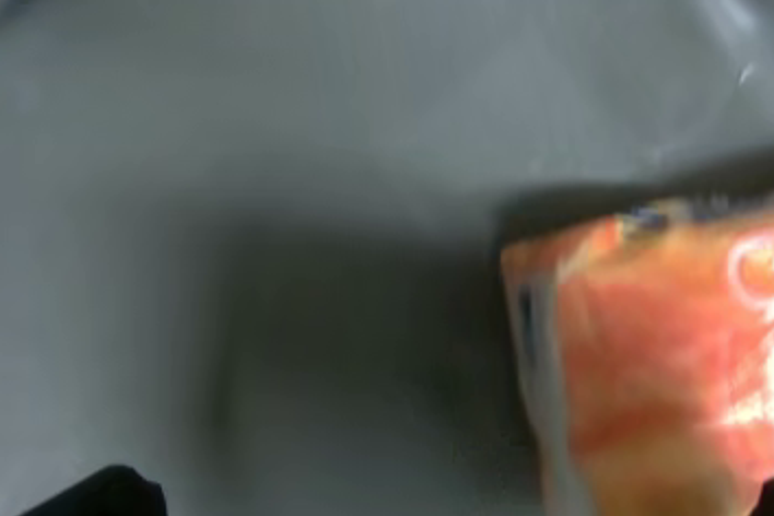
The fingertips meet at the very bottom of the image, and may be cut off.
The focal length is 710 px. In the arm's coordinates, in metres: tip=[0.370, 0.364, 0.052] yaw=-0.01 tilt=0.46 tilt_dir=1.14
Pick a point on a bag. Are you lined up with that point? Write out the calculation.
Bag: pixel (761, 344)
Going straight down, the gripper lands at: (413, 449)
Gap right in the picture ≈ 0.046 m
Gap up in the picture ≈ 0.021 m
Picture right, in the arm's axes = (cos(yaw), sin(yaw)) = (cos(-0.01), sin(-0.01)) = (1.000, -0.010)
Picture up, in the arm's axes = (-sin(yaw), cos(yaw)) = (0.010, 1.000)
Move = gap right × picture right + gap up × picture up = 0.046 × (1.000, -0.010) + 0.021 × (0.010, 1.000) = (0.046, 0.021) m
Target = tip + move = (0.370, 0.364) + (0.046, 0.021) = (0.416, 0.385) m
Length of the move = √(0.046² + 0.021²) = 0.051 m
Lined up (within 0.02 m)? 0.051 ≥ 0.02, so no
